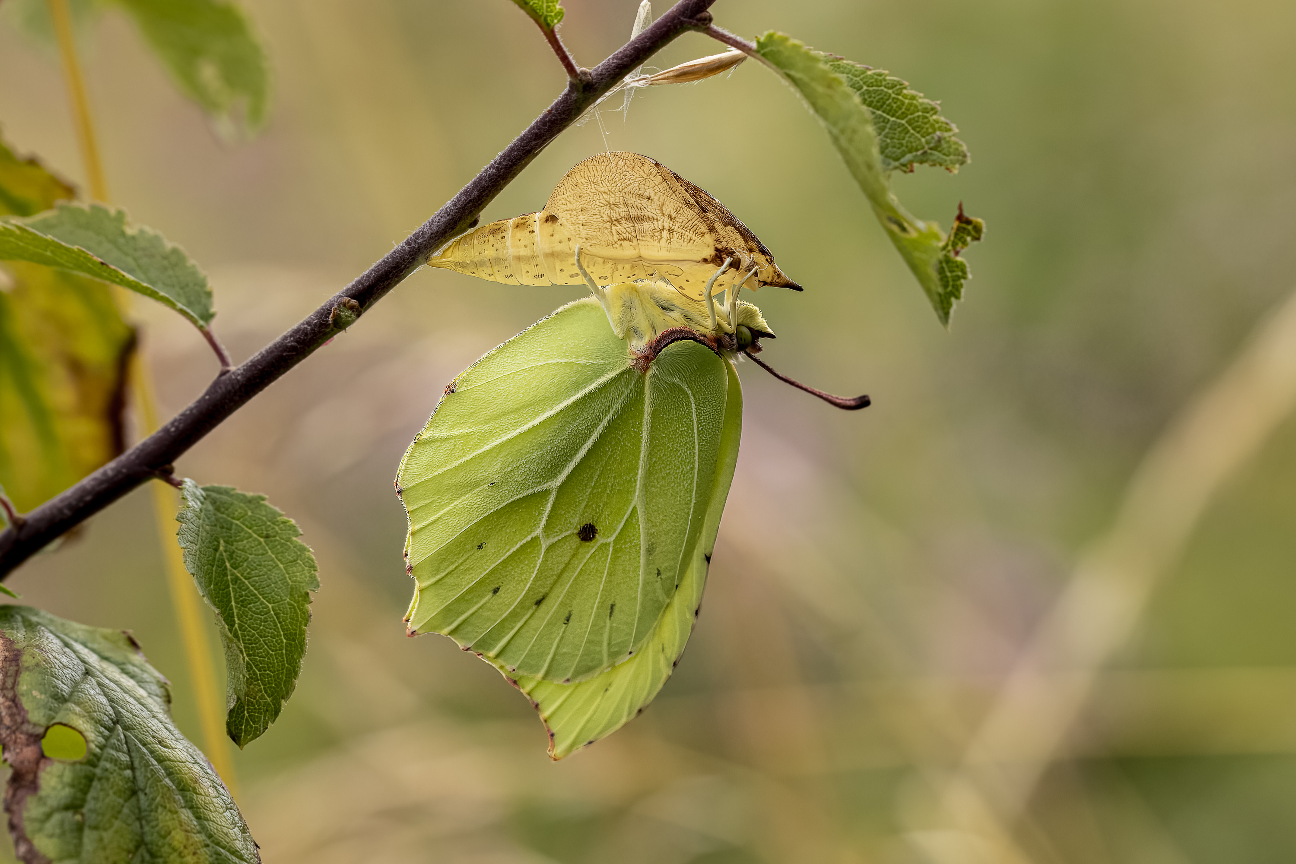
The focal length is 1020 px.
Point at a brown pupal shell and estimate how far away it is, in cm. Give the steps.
Pixel: (617, 235)
Edges: (428, 261), (754, 235)
Size in the image = √((754 − 428)² + (261 − 235)²) = 327 px
Physical size ≈ 2.0 cm
Distance from the camera = focal length × physical size ÷ size in the image = 1020 × 2.0 ÷ 327 = 6.2 cm
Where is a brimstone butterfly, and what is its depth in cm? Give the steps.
Pixel: (583, 491)
Edges: (516, 683), (682, 180)
Size in the image = √((682 − 516)² + (683 − 180)²) = 530 px
Physical size ≈ 3.6 cm
Distance from the camera = focal length × physical size ÷ size in the image = 1020 × 3.6 ÷ 530 = 6.9 cm
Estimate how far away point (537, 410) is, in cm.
6.8
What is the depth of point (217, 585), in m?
0.05
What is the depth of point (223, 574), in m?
0.06
